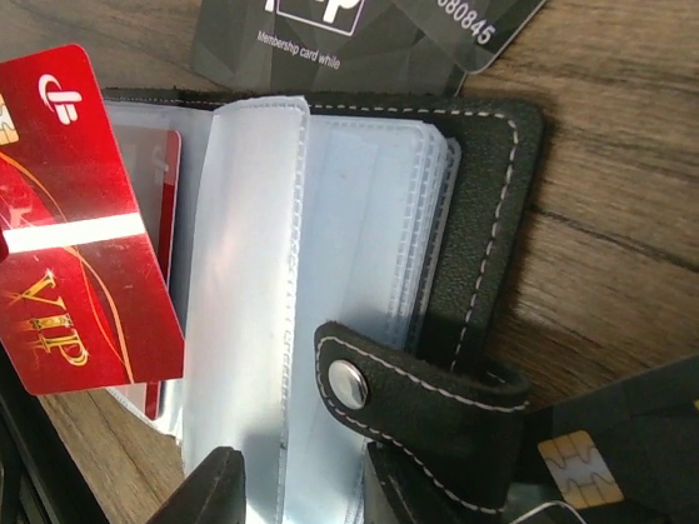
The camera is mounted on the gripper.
Exercise: find the lateral displacement from the fingertips to the red VIP credit card @ (11, 140). Measure in mm. Digits only. Use signs: + is right.

-69

Would moving the gripper 30 mm in its pointing direction leave it still before the red VIP credit card @ (11, 140)? Return a boolean.

True

In the wrist cam view, is the red VIP credit card @ (11, 140) up or down from where the gripper points, and by how much? Measure in mm. Digits only. Positive means up.

+57

